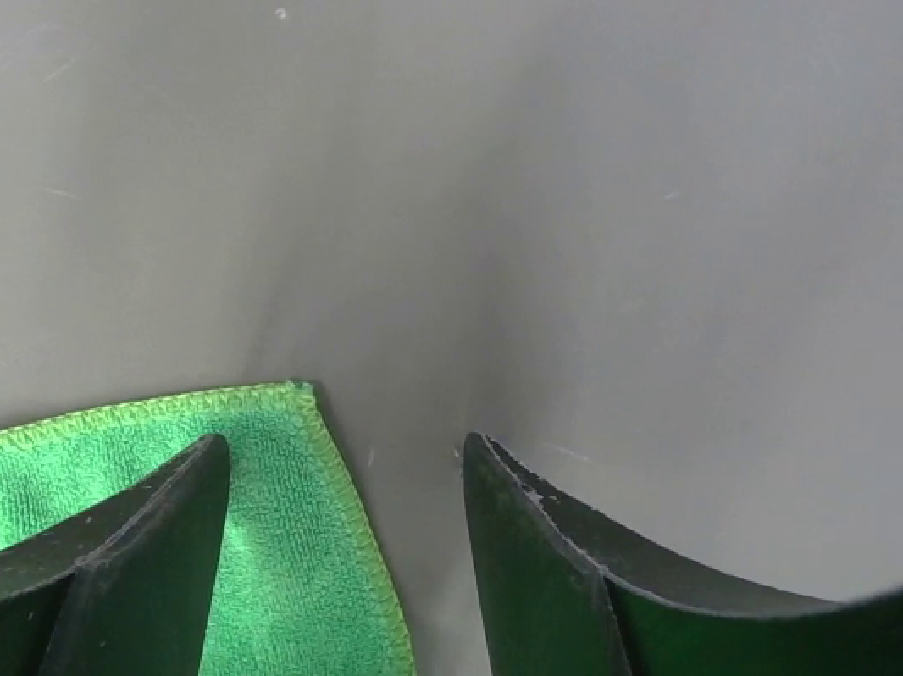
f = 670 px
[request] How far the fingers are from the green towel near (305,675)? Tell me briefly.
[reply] Measured from the fingertips, the green towel near (305,675) is 2.3 in away.
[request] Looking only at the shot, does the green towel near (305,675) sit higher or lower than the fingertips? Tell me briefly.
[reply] The green towel near (305,675) is lower in the shot.
